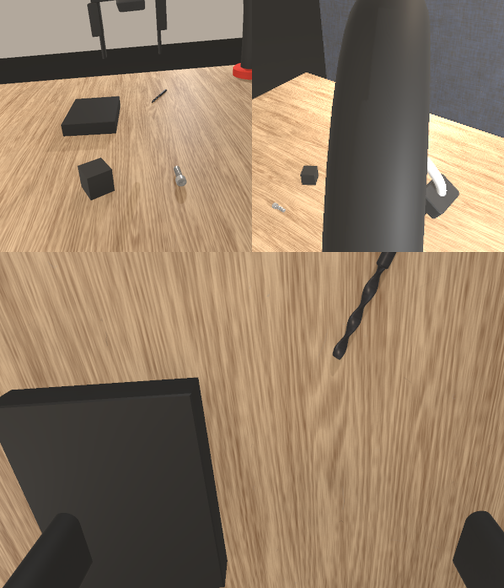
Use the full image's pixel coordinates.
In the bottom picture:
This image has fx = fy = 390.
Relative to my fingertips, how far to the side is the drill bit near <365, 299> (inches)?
Probably 1.6 inches to the right.
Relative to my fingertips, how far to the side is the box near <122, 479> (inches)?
Probably 2.8 inches to the left.
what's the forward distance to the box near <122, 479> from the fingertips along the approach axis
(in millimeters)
I'd say 79 millimeters.
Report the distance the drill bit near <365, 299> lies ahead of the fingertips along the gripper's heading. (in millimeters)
102 millimeters forward.
